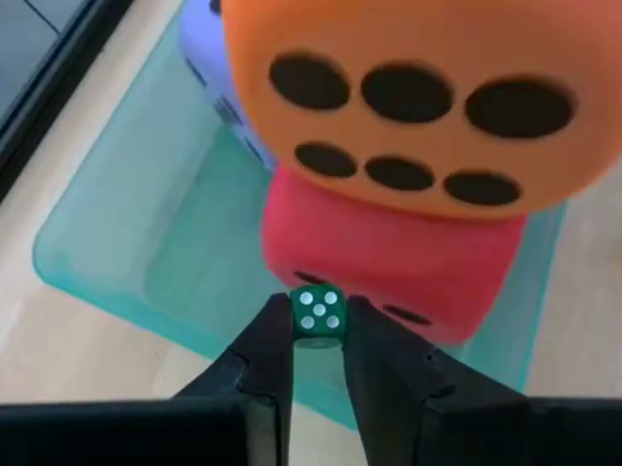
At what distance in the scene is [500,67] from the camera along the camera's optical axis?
2.49 inches

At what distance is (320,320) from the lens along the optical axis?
99 mm

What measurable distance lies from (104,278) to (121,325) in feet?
0.099

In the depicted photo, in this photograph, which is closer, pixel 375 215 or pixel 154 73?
pixel 375 215

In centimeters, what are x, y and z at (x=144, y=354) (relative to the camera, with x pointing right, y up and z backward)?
(-8.6, -6.3, -21.1)

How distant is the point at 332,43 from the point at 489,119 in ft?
0.096

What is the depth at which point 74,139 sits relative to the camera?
0.271 metres

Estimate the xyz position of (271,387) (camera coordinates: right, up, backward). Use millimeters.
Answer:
(-6, -23, -61)

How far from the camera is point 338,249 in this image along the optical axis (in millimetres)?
123

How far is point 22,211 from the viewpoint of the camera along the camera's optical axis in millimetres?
257

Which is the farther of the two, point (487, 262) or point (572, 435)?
point (487, 262)

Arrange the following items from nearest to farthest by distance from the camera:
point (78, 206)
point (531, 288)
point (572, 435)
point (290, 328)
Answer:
point (572, 435) < point (290, 328) < point (531, 288) < point (78, 206)

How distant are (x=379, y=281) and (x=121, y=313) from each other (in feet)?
0.524

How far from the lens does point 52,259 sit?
0.239m

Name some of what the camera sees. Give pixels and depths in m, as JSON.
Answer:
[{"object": "small green die", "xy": [316, 312], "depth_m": 0.100}]

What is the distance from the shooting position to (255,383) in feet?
0.202

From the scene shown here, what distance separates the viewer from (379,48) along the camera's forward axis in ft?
0.210
